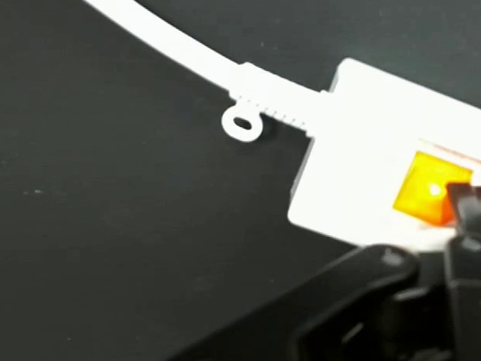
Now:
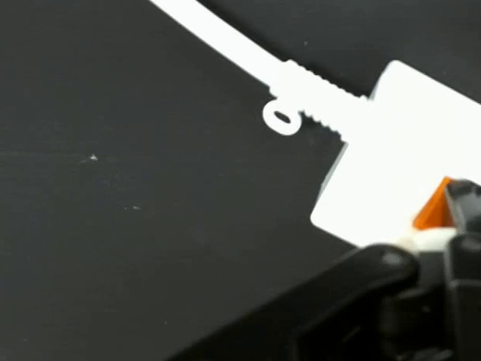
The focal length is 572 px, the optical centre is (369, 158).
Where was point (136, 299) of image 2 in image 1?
[35, 311]
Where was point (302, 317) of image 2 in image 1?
on the gripper
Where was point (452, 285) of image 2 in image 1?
on the gripper
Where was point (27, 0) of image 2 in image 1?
out of view
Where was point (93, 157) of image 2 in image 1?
out of view
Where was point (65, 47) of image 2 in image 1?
out of view
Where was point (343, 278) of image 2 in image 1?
on the gripper
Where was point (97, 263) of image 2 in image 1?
out of view
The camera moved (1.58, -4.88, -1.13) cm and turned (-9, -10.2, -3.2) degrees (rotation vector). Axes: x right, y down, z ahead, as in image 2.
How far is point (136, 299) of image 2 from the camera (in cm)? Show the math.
In image 1: (35, 311)
Lens distortion: small
Without the rotation = (35, 311) rotated by (9, 10.2, 3.2) degrees = (162, 195)
Parallax in y = 195 - 299 = -104 px
Pixels from centre = 195 - 158 = 37 px
Depth = (focal length * move down - pixels from centre * move ahead) / parallax = (572 * (-4.88) - 37 * (-1.13)) / (-104) = (-2791.36 - (-41.81)) / (-104) = -2749.55 / (-104) = 26.4 cm
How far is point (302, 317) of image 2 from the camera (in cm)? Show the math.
In image 1: it moves with the camera, so can't triangulate
Depth by eye ≈ 10.1 cm
